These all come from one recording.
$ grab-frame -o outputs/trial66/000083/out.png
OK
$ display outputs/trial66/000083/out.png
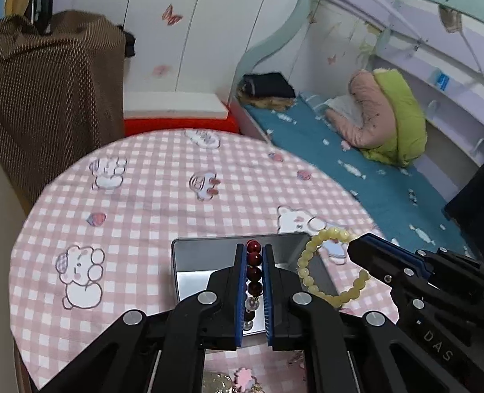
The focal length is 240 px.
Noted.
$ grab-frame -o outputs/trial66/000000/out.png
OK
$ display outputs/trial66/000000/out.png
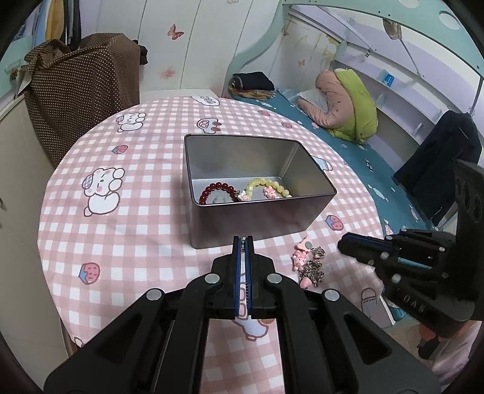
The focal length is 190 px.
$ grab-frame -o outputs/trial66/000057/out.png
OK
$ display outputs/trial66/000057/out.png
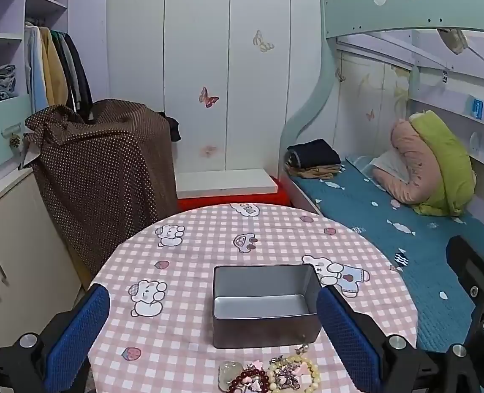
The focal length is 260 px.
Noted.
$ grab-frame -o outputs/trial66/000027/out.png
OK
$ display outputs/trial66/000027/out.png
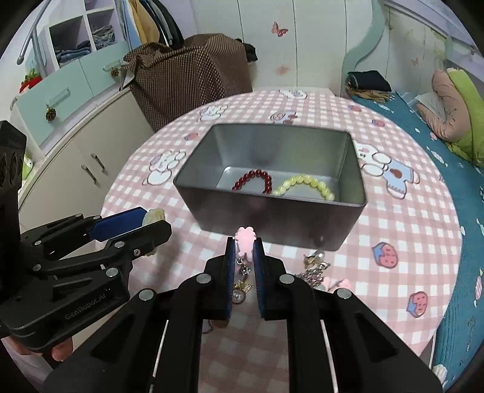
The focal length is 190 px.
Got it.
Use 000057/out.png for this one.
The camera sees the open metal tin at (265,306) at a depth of 365 millimetres.
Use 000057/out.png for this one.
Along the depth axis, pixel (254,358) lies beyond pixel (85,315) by 209 millimetres.
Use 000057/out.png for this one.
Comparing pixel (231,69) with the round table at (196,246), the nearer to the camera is the round table at (196,246).
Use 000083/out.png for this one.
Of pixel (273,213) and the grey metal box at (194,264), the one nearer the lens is the grey metal box at (194,264).
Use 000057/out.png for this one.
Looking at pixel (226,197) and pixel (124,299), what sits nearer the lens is pixel (124,299).
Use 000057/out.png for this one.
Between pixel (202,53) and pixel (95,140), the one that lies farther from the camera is pixel (202,53).
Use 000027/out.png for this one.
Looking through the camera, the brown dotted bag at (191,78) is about 673 millimetres away.
